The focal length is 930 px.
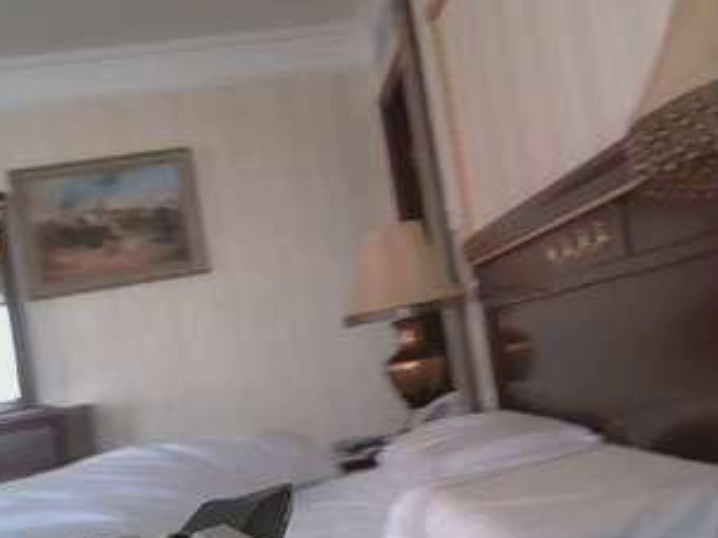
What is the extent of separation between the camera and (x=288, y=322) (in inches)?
169.48

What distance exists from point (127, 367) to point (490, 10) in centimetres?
257.2

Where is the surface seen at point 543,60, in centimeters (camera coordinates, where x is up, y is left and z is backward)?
(44.2, -39.2, -195.9)

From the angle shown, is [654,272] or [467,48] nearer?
[654,272]

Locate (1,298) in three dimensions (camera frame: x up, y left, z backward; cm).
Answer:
(-13.1, 151.7, -419.1)

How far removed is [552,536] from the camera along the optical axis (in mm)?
990

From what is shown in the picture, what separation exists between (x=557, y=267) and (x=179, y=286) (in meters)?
2.63

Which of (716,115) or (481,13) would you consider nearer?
(716,115)

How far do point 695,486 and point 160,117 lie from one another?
367.1 cm

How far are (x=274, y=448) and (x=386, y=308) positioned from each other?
2.960 ft

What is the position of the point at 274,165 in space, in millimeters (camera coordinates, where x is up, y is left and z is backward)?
(472, 375, -4371)

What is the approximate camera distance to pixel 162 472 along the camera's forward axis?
178.8cm

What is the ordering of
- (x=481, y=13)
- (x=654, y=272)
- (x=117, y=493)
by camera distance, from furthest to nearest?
(x=481, y=13) → (x=117, y=493) → (x=654, y=272)

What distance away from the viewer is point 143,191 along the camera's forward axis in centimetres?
430.9

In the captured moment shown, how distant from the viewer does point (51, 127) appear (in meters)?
4.31

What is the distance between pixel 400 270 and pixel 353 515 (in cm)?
125.8

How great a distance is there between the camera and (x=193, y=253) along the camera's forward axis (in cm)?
430.3

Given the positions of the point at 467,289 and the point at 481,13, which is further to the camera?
the point at 467,289

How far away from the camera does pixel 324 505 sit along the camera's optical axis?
208.5 centimetres

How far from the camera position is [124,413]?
4214mm

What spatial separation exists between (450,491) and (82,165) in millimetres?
3310

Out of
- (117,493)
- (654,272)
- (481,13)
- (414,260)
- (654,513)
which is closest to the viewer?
(654,513)

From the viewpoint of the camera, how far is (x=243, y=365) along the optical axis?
4.27 meters
